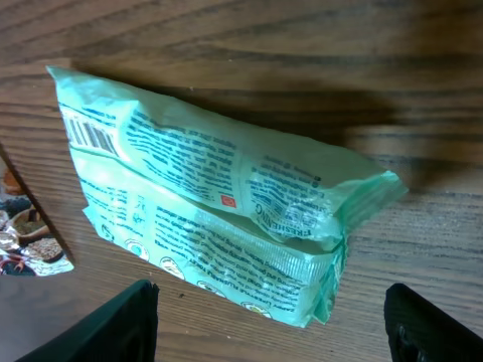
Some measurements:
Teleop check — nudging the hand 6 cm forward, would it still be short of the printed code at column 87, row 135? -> No
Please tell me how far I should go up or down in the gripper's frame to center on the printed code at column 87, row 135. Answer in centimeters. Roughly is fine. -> Up 4 cm
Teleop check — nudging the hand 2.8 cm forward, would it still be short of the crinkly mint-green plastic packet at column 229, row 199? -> No
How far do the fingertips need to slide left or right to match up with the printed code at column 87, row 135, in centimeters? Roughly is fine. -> Left 7 cm
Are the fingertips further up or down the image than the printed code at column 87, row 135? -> Down
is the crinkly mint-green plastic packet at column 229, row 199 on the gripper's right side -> No
